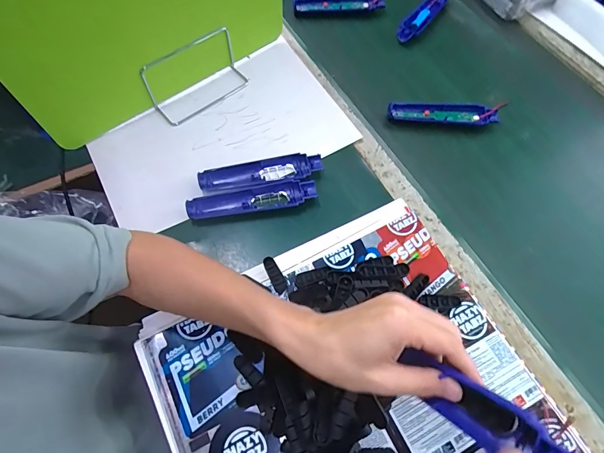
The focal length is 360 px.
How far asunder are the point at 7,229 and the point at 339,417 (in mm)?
332

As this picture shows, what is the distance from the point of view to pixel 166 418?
1.221 ft

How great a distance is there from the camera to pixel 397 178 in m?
0.528

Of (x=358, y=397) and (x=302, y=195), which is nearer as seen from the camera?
(x=358, y=397)

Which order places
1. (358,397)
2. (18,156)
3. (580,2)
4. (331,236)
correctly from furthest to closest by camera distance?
(18,156), (580,2), (331,236), (358,397)

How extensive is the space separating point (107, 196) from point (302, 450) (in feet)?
1.327

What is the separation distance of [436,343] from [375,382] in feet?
0.178

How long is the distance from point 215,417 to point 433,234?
0.350 meters

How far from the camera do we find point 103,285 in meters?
0.340

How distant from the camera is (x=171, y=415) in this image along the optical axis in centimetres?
37.4

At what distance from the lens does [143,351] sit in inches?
15.67

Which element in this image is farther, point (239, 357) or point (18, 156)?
point (18, 156)

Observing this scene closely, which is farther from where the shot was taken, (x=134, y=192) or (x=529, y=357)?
(x=134, y=192)

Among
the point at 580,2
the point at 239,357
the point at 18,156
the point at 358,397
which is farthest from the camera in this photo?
the point at 18,156

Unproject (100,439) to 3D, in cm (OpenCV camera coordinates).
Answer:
(-20.1, 21.3, 35.8)

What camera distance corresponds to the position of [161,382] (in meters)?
0.386

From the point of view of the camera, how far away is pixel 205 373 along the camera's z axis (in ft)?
1.294

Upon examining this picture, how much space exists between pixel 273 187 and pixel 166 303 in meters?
0.209

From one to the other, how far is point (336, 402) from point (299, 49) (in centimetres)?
57.5

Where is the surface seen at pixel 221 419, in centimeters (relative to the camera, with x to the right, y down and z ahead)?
(-8.4, 20.3, 37.6)

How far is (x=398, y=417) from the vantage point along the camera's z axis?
38.4 centimetres

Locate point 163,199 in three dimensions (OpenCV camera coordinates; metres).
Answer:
(-0.197, -0.038, 0.509)

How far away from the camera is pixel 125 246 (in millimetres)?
348
